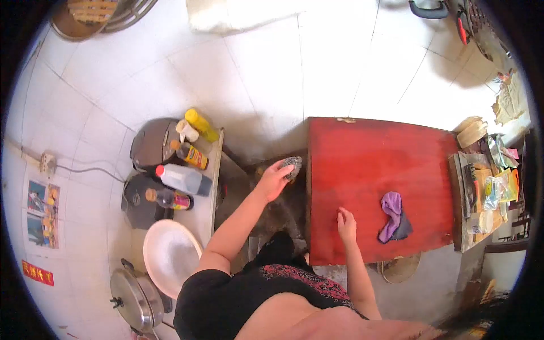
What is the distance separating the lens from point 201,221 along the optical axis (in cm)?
73.1

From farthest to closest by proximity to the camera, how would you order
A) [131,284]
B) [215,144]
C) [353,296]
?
[215,144] → [131,284] → [353,296]

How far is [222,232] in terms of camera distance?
386mm

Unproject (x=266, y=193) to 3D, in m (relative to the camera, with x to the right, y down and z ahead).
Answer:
(-0.007, 0.051, 0.426)

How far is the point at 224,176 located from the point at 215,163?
0.32 meters

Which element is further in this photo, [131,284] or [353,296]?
[131,284]

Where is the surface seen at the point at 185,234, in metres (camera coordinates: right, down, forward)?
(-0.370, 0.271, 0.674)

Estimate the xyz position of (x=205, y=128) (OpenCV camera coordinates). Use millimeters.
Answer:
(-281, -197, 719)

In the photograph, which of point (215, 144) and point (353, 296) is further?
point (215, 144)

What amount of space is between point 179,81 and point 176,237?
64.2cm

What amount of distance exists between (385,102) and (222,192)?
107.9cm

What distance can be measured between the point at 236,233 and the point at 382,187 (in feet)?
1.84

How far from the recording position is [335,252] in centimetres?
61.9

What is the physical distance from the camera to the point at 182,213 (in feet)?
2.45

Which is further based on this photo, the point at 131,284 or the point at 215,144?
the point at 215,144

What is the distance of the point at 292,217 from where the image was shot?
1361mm

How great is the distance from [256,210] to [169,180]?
37.6 cm

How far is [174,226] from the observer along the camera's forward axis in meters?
0.67

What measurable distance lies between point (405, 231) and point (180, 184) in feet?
2.86

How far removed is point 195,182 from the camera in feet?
2.08

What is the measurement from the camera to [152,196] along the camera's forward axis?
0.50 metres

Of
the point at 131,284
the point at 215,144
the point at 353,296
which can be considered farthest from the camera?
the point at 215,144

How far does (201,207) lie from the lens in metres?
0.76
